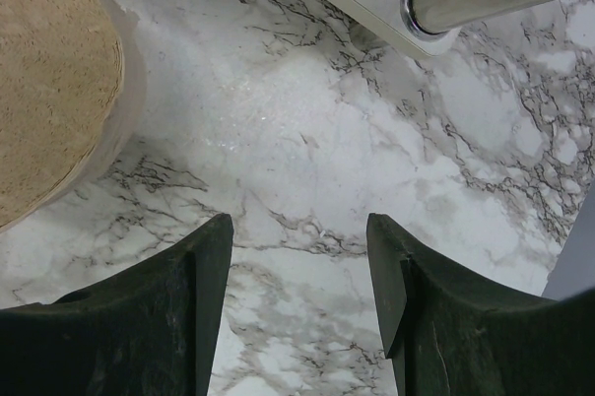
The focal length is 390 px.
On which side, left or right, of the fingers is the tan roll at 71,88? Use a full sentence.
The tan roll at 71,88 is positioned to the gripper's left.
